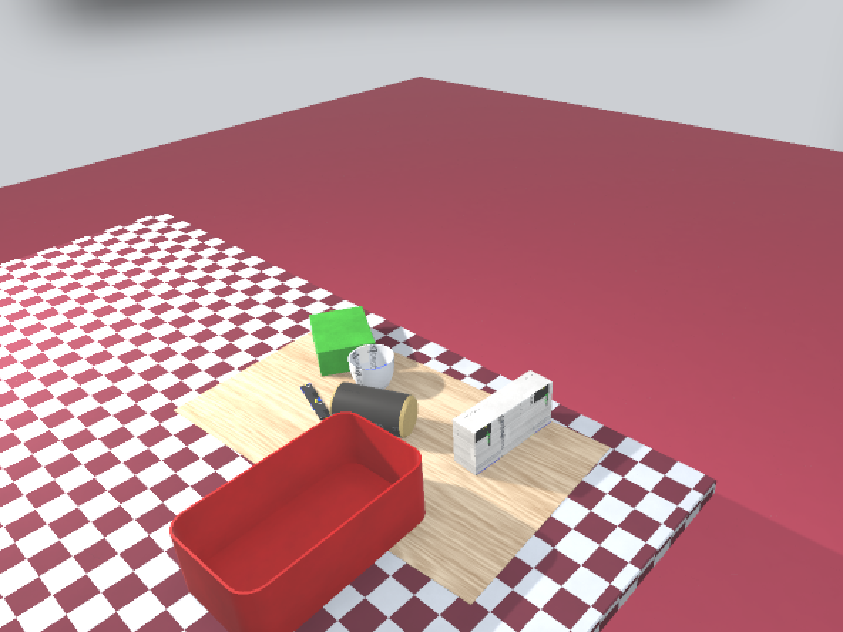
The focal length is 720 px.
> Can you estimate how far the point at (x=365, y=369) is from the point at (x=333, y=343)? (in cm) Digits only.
10.6
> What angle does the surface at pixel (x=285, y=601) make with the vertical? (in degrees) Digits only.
0
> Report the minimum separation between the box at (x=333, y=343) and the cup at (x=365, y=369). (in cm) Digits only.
0.9
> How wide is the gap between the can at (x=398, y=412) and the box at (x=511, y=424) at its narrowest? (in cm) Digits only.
8.3
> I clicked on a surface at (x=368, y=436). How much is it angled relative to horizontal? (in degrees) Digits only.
90
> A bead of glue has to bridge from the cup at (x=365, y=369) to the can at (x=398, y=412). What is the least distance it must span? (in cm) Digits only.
3.3
